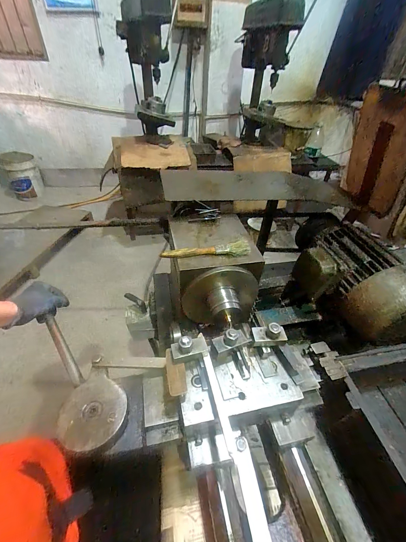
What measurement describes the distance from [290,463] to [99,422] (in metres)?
0.284

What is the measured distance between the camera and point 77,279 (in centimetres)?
187.3

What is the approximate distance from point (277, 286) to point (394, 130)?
46.6 centimetres

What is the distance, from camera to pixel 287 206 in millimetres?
652

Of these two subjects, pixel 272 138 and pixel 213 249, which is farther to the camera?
pixel 272 138

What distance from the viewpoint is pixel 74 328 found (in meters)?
1.494

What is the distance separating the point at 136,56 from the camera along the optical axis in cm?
200.5

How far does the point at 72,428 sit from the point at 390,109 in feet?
2.944

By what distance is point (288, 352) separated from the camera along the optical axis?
15.17 inches

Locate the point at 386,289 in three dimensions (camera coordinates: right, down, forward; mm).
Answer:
(347, 35, 462)

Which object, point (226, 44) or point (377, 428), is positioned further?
point (226, 44)

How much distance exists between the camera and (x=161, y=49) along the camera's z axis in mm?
1655

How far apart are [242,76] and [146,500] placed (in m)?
2.798

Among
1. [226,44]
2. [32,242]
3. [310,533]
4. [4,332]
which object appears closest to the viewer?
[310,533]

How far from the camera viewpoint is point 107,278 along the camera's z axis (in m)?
1.892

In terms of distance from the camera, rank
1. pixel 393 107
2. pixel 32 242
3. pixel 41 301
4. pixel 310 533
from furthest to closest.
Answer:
pixel 32 242 > pixel 393 107 > pixel 41 301 > pixel 310 533

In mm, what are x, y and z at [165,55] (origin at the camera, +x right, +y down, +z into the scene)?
(-263, -1507, 1710)

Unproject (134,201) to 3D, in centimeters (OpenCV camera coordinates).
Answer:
(-49.3, -49.6, 175.4)

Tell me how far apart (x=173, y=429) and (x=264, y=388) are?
0.150 meters

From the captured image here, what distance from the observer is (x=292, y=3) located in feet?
4.733

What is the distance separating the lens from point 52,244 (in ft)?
6.213

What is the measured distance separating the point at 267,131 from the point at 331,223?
170.6 cm

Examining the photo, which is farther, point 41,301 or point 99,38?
point 99,38
